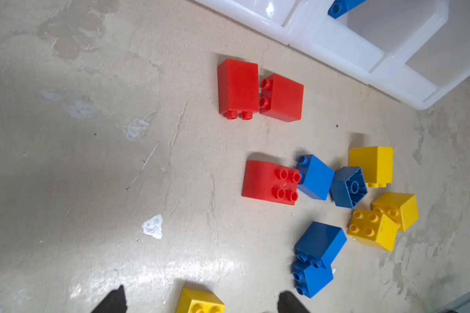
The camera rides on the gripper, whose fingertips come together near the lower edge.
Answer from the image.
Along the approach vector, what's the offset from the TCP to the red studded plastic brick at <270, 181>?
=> Approximately 11.4 cm.
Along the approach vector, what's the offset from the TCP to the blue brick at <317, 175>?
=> Approximately 14.3 cm.
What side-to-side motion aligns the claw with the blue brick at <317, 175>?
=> 11.9 cm to the right or so.
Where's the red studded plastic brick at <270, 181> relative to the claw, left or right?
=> The red studded plastic brick at <270, 181>? right.
